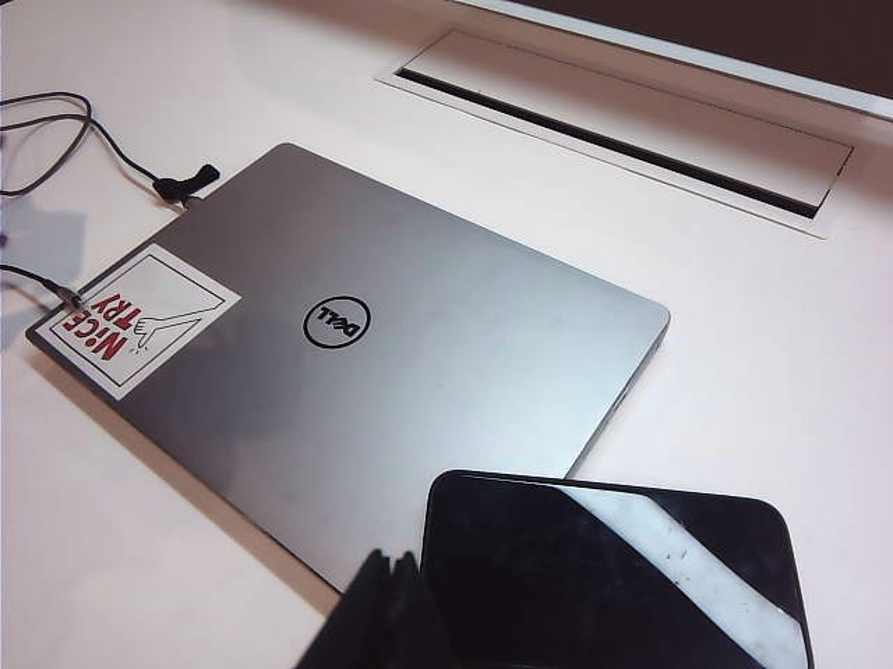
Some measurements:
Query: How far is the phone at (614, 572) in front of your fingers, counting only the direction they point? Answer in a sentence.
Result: Ignoring sideways offset, the phone at (614, 572) is ahead of the fingertips along the gripper's pointing direction by 11.8 centimetres.
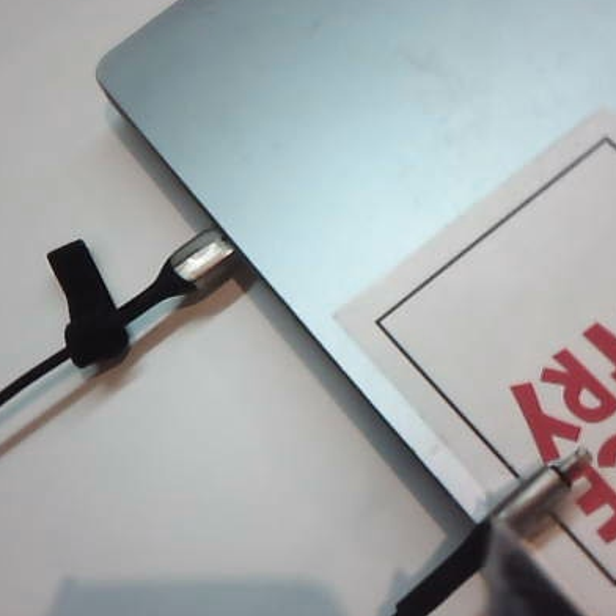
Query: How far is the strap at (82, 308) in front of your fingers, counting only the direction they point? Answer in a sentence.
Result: Ignoring sideways offset, the strap at (82, 308) is ahead of the fingertips along the gripper's pointing direction by 12.4 centimetres.
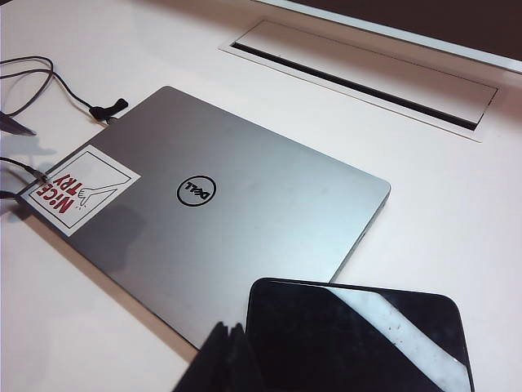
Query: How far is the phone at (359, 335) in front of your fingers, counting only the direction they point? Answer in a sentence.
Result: Ignoring sideways offset, the phone at (359, 335) is ahead of the fingertips along the gripper's pointing direction by 11.9 centimetres.
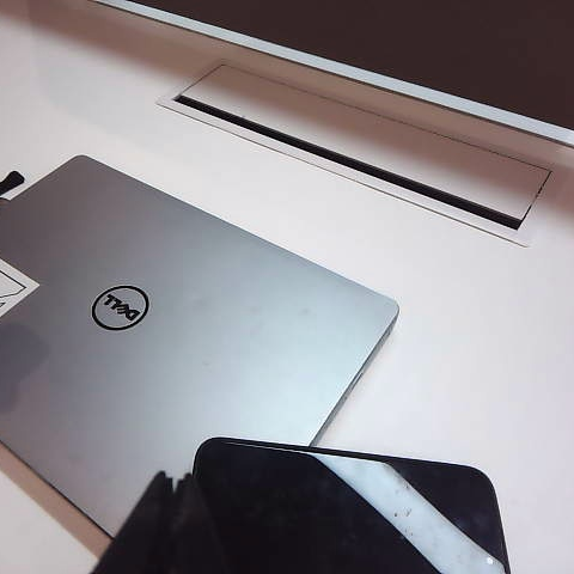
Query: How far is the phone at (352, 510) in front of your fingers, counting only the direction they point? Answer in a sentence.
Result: Ignoring sideways offset, the phone at (352, 510) is ahead of the fingertips along the gripper's pointing direction by 11.9 centimetres.
